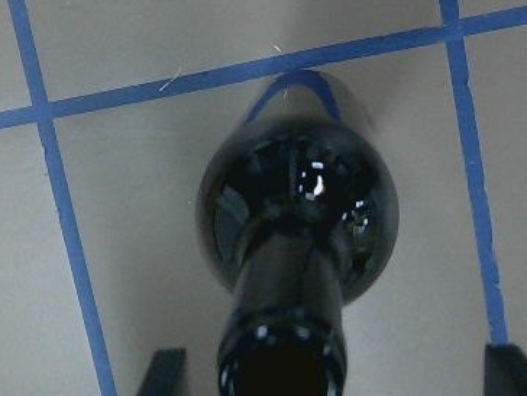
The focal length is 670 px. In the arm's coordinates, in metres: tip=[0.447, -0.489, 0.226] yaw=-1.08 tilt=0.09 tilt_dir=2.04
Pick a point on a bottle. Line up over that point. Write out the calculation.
Bottle: pixel (298, 209)
Where the gripper would land: (334, 377)
Gap right in the picture ≈ -0.011 m
Gap up in the picture ≈ 0.032 m
Picture right, in the arm's axes = (cos(yaw), sin(yaw)) = (cos(-1.08), sin(-1.08)) = (0.471, -0.882)
Picture up, in the arm's axes = (-sin(yaw), cos(yaw)) = (0.882, 0.471)
Move = gap right × picture right + gap up × picture up = -0.011 × (0.471, -0.882) + 0.032 × (0.882, 0.471) = (0.023, 0.025) m
New position = tip + move = (0.447, -0.489) + (0.023, 0.025) = (0.470, -0.464) m
Length of the move = √(0.023² + 0.025²) = 0.034 m
Lined up already (within 0.02 m)? 0.034 ≥ 0.02, so no
